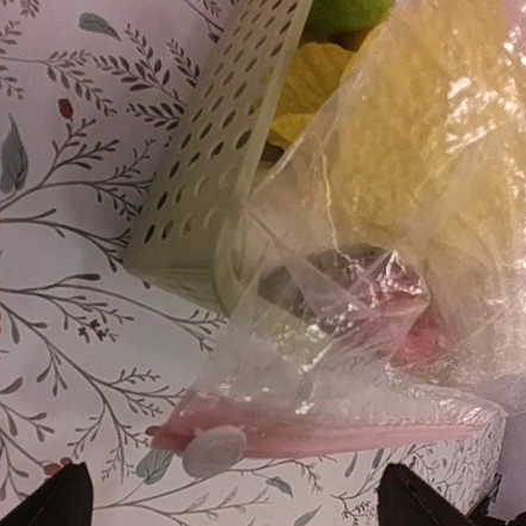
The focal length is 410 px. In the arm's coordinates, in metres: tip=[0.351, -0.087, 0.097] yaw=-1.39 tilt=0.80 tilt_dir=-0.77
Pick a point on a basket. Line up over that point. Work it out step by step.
Basket: at (205, 178)
Going straight down, the gripper lands at: (93, 396)
Offset right in the image ≈ 0.021 m
Offset up in the image ≈ 0.087 m
Image right, in the arm's axes = (cos(yaw), sin(yaw)) = (cos(-1.39), sin(-1.39)) = (0.180, -0.984)
Image up, in the arm's axes = (-sin(yaw), cos(yaw)) = (0.984, 0.180)
Move = offset right * image right + offset up * image up = 0.021 * (0.180, -0.984) + 0.087 * (0.984, 0.180) = (0.089, -0.005) m
Goal = tip + move = (0.351, -0.087) + (0.089, -0.005) = (0.440, -0.092) m
Distance to move = sqrt(0.089^2 + (-0.005)^2) = 0.089 m
Lined up before moving (within 0.02 m)? 0.089 >= 0.02, so no
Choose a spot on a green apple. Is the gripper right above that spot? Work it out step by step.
Green apple: at (331, 18)
Going straight down, the gripper lands at: (93, 396)
Offset right in the image ≈ 0.127 m
Offset up in the image ≈ 0.216 m
Image right, in the arm's axes = (cos(yaw), sin(yaw)) = (cos(-1.39), sin(-1.39)) = (0.180, -0.984)
Image up, in the arm's axes = (-sin(yaw), cos(yaw)) = (0.984, 0.180)
Move = offset right * image right + offset up * image up = 0.127 * (0.180, -0.984) + 0.216 * (0.984, 0.180) = (0.235, -0.086) m
Goal = tip + move = (0.351, -0.087) + (0.235, -0.086) = (0.586, -0.173) m
Distance to move = sqrt(0.235^2 + (-0.086)^2) = 0.250 m
Lined up (within 0.02 m)? 0.250 >= 0.02, so no
